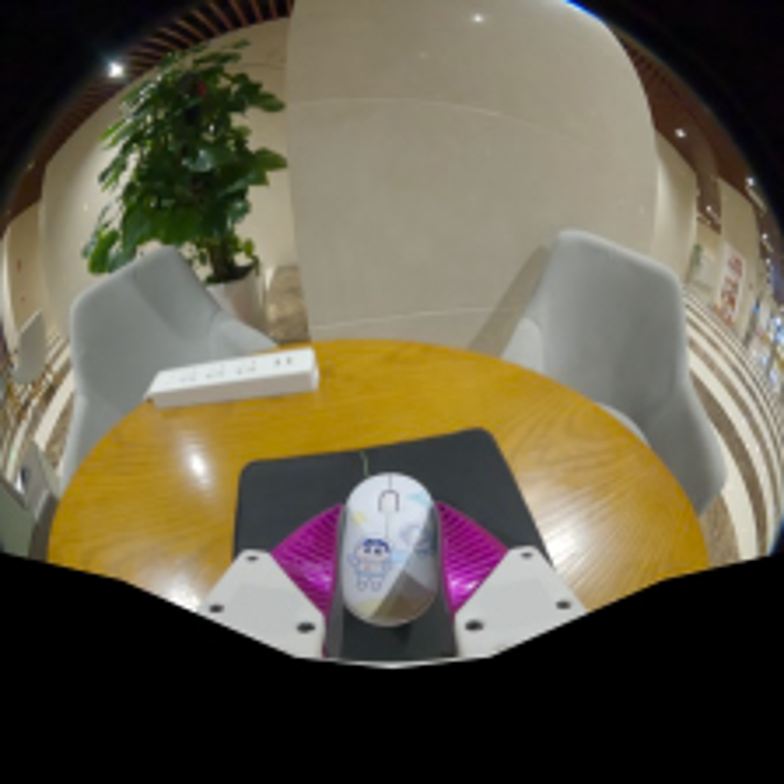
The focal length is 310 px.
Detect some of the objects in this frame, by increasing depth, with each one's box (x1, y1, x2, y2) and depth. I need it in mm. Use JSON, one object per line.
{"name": "black mouse pad", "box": [234, 430, 553, 564], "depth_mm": 265}
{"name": "white power strip", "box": [147, 350, 318, 410], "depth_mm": 332}

